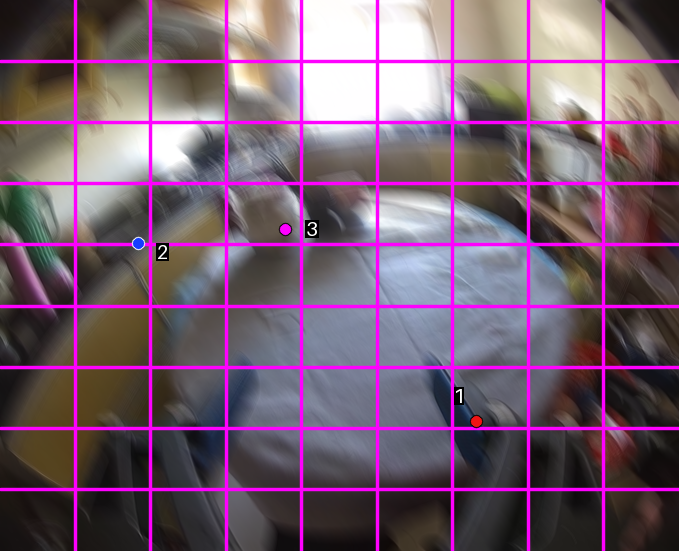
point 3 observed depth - 63.1 cm
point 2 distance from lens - 49.4 cm
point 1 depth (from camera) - 6.9 cm
